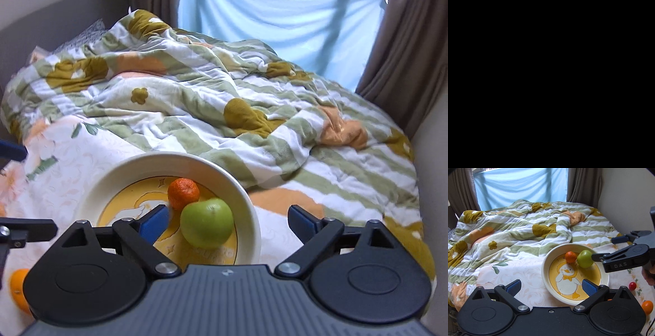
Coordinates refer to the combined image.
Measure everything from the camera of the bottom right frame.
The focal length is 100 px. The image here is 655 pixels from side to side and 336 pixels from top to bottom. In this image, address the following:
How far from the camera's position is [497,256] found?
0.54 meters

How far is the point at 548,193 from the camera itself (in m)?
1.14

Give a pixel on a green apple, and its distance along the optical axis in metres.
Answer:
[585,258], 0.256 metres

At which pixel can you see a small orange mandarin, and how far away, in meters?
(571, 257), 0.273 meters

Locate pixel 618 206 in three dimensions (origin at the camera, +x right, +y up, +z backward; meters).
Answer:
(0.716, 0.559, -0.738)

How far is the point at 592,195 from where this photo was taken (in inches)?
41.17

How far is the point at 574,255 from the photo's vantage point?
27.4 centimetres

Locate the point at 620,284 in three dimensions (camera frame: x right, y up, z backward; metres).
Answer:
(0.228, -0.086, -0.250)

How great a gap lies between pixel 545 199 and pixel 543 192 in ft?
0.42

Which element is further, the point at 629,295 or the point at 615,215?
the point at 615,215

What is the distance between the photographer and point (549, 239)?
0.55 meters

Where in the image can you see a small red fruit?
(632, 285)

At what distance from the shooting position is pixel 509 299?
71mm

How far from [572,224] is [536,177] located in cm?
87.6

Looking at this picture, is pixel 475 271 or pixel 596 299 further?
pixel 475 271

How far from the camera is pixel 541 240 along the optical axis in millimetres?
610

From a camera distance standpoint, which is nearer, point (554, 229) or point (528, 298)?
point (528, 298)

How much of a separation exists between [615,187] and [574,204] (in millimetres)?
563

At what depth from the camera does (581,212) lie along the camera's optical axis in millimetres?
803

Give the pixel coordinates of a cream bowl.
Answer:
(545, 258)

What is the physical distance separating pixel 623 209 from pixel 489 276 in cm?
116.4
